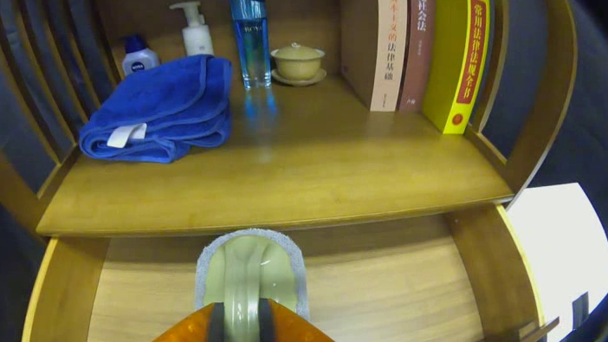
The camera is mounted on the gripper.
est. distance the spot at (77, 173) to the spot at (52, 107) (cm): 10.9
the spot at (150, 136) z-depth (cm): 26.9
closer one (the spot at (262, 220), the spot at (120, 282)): spot at (262, 220)
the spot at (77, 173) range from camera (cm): 26.8
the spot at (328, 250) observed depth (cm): 35.4
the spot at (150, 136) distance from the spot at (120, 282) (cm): 22.7
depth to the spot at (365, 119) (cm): 37.4
